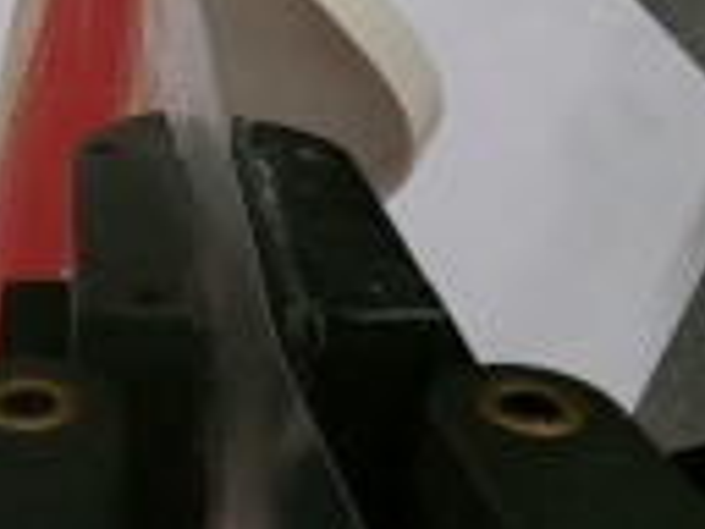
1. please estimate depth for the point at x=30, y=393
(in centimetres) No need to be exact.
Roughly 7 centimetres.
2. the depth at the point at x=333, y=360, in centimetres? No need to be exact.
Around 8 centimetres.
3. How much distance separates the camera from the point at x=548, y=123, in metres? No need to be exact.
0.46 metres.
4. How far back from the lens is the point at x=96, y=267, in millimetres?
It's roughly 87 millimetres from the lens.
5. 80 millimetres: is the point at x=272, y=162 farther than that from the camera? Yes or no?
yes
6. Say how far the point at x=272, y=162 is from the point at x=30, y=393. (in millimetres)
They're about 36 millimetres apart.
